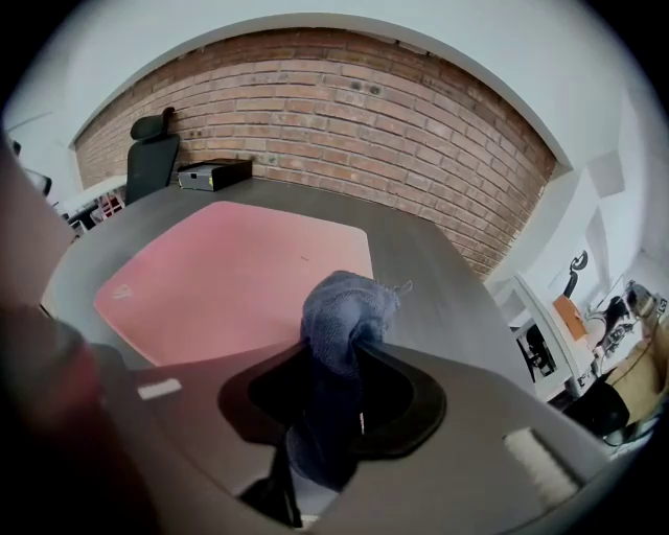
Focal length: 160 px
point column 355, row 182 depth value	62.8 centimetres
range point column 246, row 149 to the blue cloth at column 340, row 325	83.0 centimetres
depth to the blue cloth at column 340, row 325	9.5 centimetres
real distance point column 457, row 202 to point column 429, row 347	72.5 centimetres
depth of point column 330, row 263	28.4 centimetres
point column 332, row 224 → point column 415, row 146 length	49.5 centimetres
